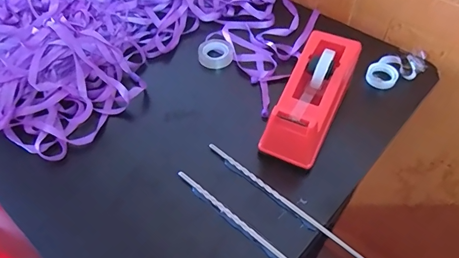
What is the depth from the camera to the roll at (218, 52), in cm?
51.4
